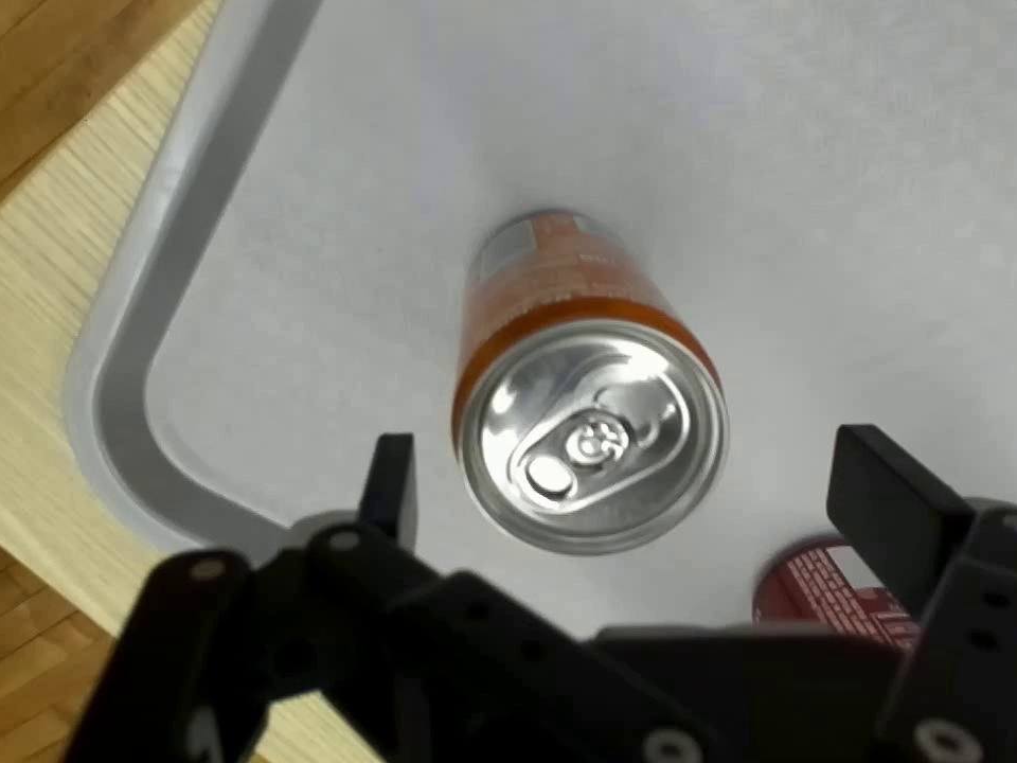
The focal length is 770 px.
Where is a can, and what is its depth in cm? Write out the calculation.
Location: (591, 430)
Edge pixels: (463, 473), (671, 312)
Size in pixels = √((671 − 463)² + (473 − 312)²) = 263 px
Actual size ≈ 5.2 cm
Depth = focal length × actual size / size in pixels = 770 × 5.2 / 263 = 15.2 cm
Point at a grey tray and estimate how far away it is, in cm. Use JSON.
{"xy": [859, 165], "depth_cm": 23.3}
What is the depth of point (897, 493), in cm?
13.3
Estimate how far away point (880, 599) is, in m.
0.244
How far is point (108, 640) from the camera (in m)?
1.223
